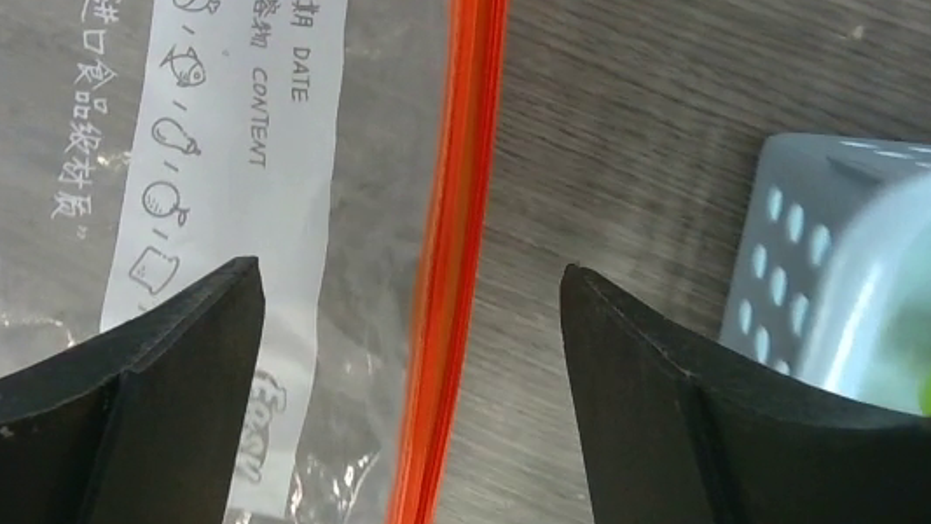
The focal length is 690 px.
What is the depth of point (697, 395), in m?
0.079
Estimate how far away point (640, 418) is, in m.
0.096
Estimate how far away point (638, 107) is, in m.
0.182
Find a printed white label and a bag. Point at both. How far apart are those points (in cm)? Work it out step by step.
Printed white label: at (231, 168), depth: about 20.5 cm
Bag: at (165, 2), depth: about 19.5 cm
Gap across the image: about 5.0 cm
Depth gap = 20.5 - 19.5 = 1.0 cm
Total distance = sqrt(gap across the image^2 + depth gap^2) = sqrt(5.0^2 + 1.0^2) = 5.1 cm
